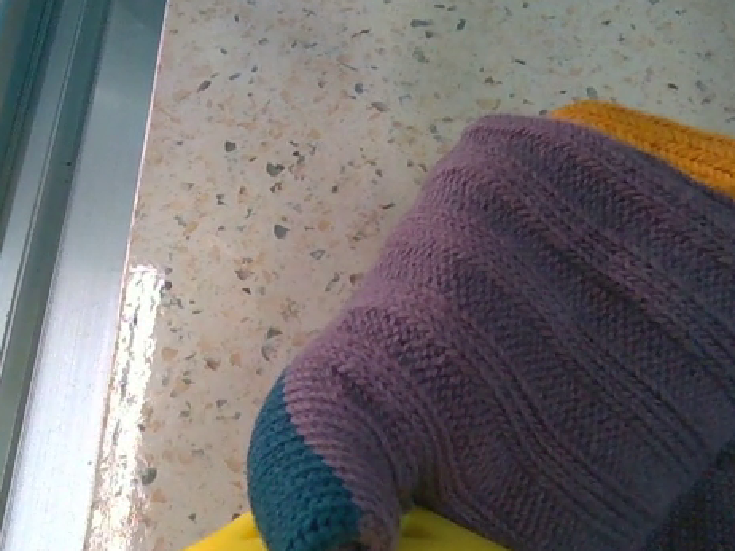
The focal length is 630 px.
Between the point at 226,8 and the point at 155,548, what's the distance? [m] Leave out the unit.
0.135
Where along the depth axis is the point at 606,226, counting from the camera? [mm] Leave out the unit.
86
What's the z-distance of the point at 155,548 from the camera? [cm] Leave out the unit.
11.1
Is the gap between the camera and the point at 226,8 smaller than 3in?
no
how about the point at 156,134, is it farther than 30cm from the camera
no
